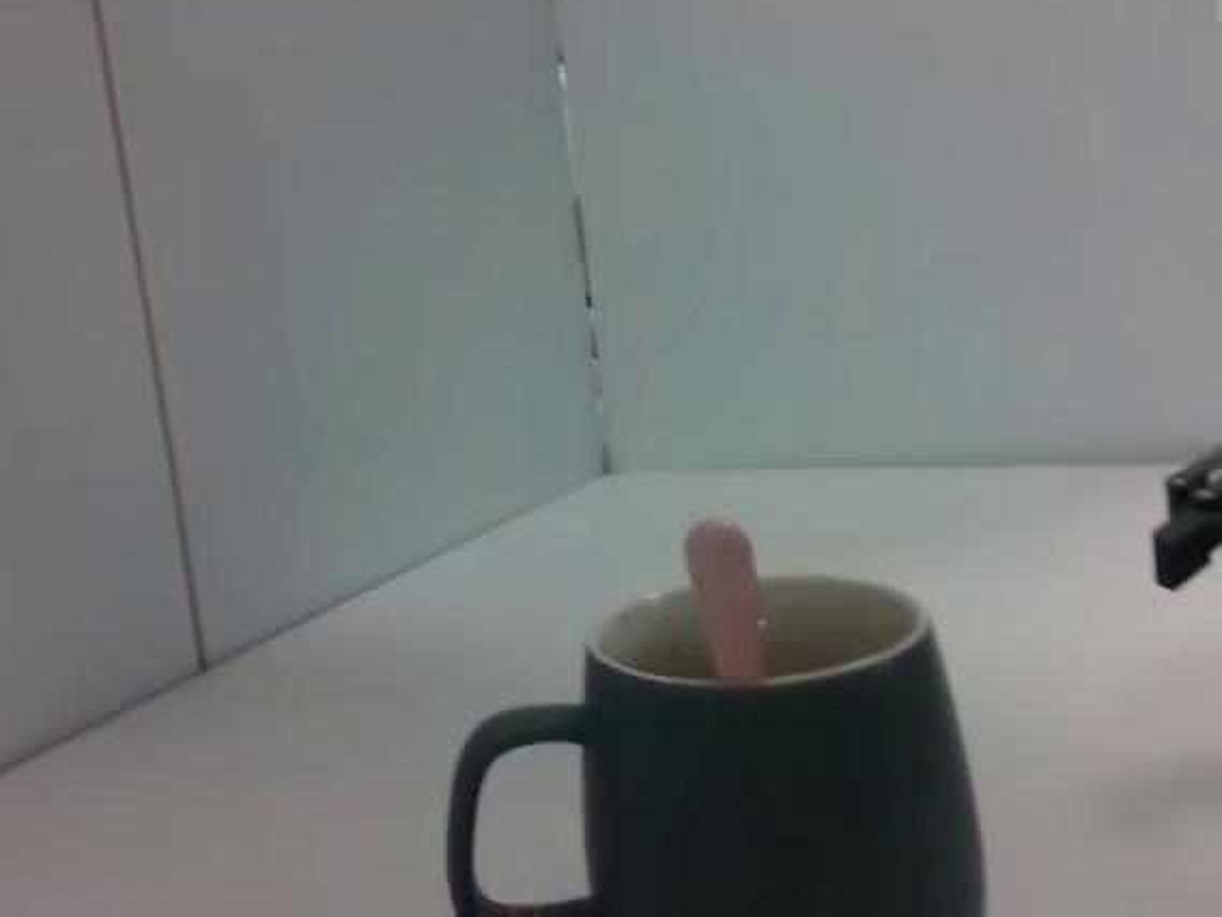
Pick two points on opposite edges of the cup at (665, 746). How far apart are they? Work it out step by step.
True size ≈ 11.2 cm
Edge pixels: (465, 746), (962, 746)
Size in pixels = 962 − 465 = 497 px
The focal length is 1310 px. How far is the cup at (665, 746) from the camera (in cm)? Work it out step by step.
Depth = focal length × true size / size in pixels = 1310 × 11.2 / 497 = 29.5 cm
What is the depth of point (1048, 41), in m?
0.741
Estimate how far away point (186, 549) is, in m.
0.595
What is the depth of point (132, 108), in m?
0.572
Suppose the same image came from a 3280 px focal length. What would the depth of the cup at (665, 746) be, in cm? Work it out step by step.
Depth = focal length × true size / size in pixels = 3280 × 11.2 / 497 = 73.9 cm
